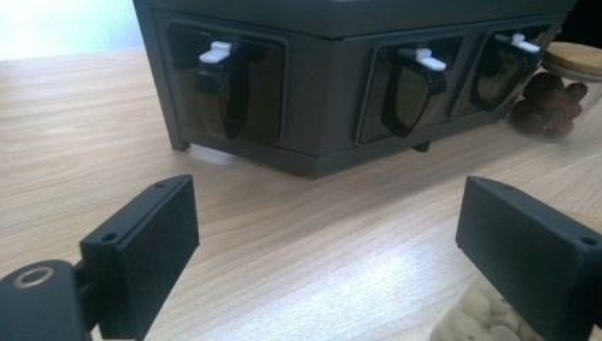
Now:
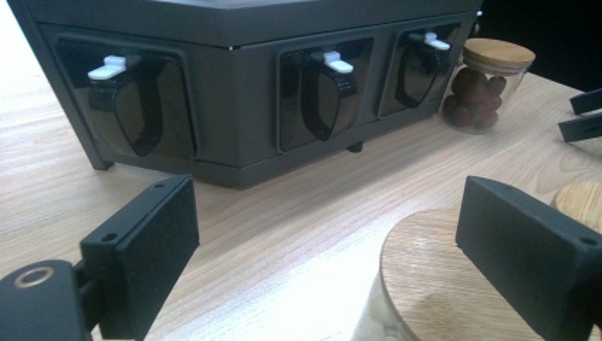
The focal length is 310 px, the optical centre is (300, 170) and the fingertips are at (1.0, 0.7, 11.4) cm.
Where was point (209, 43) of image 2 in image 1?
[314, 33]
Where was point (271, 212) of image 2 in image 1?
[343, 203]
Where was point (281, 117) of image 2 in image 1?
[366, 110]
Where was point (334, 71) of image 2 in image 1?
[426, 68]
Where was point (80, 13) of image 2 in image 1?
[194, 1]
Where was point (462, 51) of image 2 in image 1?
[542, 55]
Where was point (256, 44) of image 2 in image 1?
[357, 37]
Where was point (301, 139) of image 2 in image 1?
[379, 134]
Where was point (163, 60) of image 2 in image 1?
[268, 47]
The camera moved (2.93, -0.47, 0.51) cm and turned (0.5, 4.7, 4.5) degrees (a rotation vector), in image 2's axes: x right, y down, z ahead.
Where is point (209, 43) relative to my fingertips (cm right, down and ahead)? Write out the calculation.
Match in image 1: (314, 33)
Lens distortion: small
Without the rotation = (314, 33) rotated by (-0.5, -4.7, -4.5) degrees = (278, 36)
Shift in x = 278 - 209 = 69 px
Pixels from centre = 278 - 300 = -22 px
Depth = (focal length * move right - pixels from centre * move ahead) / shift = (310 * 2.93 - (-22) * 0.51) / 69 = (908.3 - (-11.22)) / 69 = 919.52 / 69 = 13.3 cm
Right of the camera = (x - centre x) * depth / focal length = (209 - 300) * 13.3 / 310 = -3.9 cm
Down from the camera = (y - centre y) * depth / focal length = (43 - 170) * 13.3 / 310 = -5.4 cm
Offset = (right, down, depth) - fingertips = (-3.9, -5.4, 13.3) - (1.0, 0.7, 11.4) = (-4.9, -6.1, 1.9) cm
Between the fingers? no
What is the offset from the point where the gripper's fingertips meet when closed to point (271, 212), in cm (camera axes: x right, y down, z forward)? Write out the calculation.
Match in image 1: (343, 203)
Lens distortion: small
Without the rotation = (343, 203) rotated by (-0.5, -4.7, -4.5) degrees = (320, 203)
Shift in x = 320 - 271 = 49 px
Pixels from centre = 320 - 300 = 20 px
Depth = (focal length * move right - pixels from centre * move ahead) / shift = (310 * 2.93 - 20 * 0.51) / 49 = (908.3 - 10.2) / 49 = 898.1 / 49 = 18.3 cm
Right of the camera = (x - centre x) * depth / focal length = (271 - 300) * 18.3 / 310 = -1.7 cm
Down from the camera = (y - centre y) * depth / focal length = (212 - 170) * 18.3 / 310 = 2.5 cm
Offset = (right, down, depth) - fingertips = (-1.7, 2.5, 18.3) - (1.0, 0.7, 11.4) = (-2.7, 1.8, 6.9) cm
Between the fingers? no
